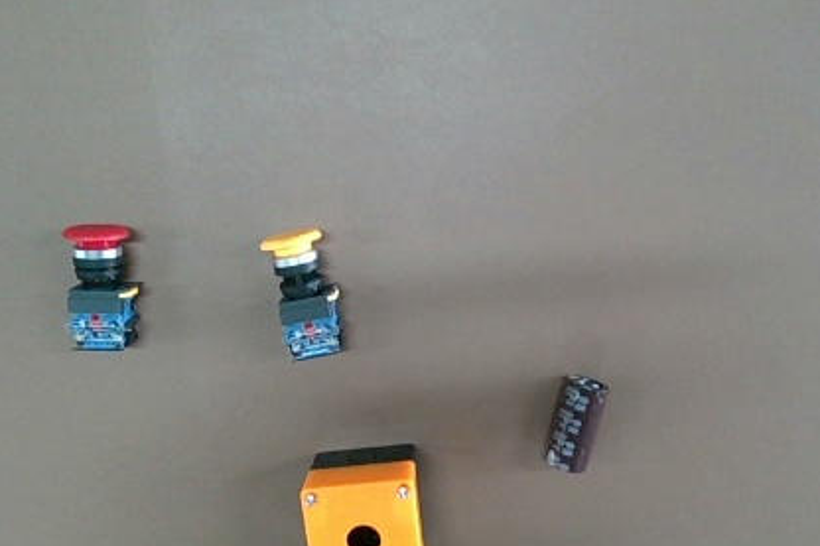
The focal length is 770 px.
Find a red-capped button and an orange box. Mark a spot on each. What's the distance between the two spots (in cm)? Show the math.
Red-capped button: at (89, 235), depth ≈ 47.0 cm
Orange box: at (361, 497), depth ≈ 48.2 cm
Gap in the image plane ≈ 23.5 cm
Depth gap = 48.2 - 47.0 = 1.2 cm
Distance = √(gap in the image plane² + depth gap²) = √(23.5² + 1.2²) = 23.5 cm
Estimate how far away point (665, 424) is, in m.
0.542
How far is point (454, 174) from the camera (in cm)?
49.4
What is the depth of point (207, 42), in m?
0.468
